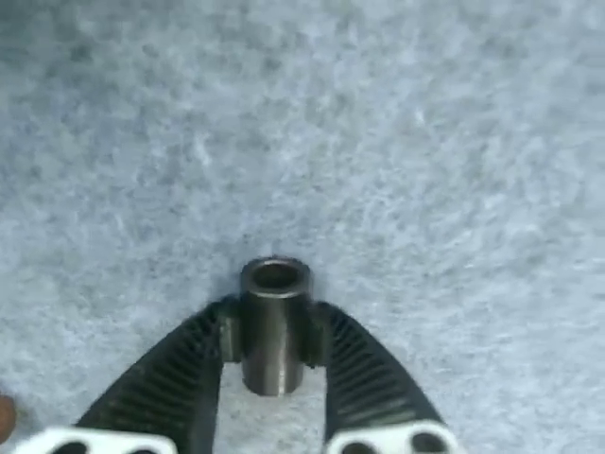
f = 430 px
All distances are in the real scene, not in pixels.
How far is point 370,346 from point 544,101? Tell me briefly.
Answer: 7 cm or so.
Report the depth value at point 354,401. Tell me briefly.
Answer: Estimated at 9 cm.
Which of point 263,328 and point 447,373 is at the greater distance from the camera? Answer in a sentence.
Answer: Point 447,373 is farther.
Estimate how far from the lens point 370,346 is. Tell me briefly.
Answer: About 10 cm.
Quick one: depth of point 544,101? Tell me briefly.
Answer: About 9 cm.
Say how far point 447,373 is from point 263,328. Tell me briefly.
Answer: 6 cm or so.
Who's farther from the camera here, point 129,152 or point 418,329? Answer in a sentence.
Answer: I think point 418,329.
